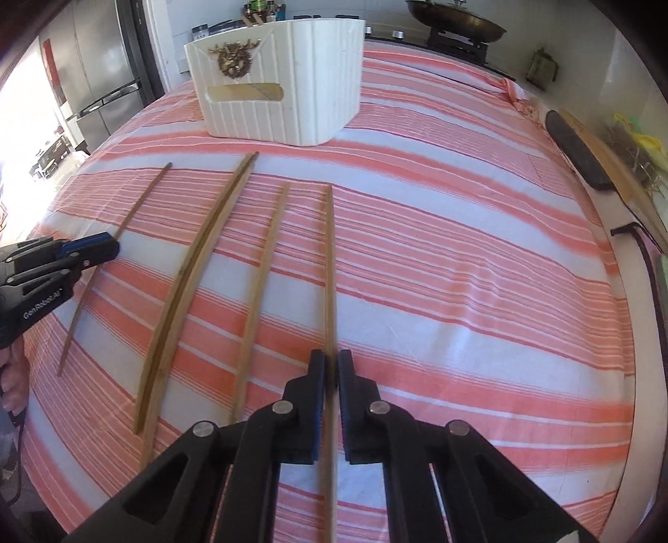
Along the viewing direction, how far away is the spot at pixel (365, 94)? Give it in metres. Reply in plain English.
I'd estimate 0.284 m.

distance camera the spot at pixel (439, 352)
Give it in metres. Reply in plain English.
Estimated at 0.127 m.

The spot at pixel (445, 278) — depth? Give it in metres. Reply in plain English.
Around 0.148 m.

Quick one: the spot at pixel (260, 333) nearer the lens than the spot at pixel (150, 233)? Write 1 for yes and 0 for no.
1

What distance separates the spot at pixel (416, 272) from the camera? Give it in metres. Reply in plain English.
I'd say 0.150 m.

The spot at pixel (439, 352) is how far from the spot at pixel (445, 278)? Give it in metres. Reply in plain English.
Around 0.048 m, point to point.

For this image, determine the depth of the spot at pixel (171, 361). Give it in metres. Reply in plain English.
Somewhere near 0.121 m.

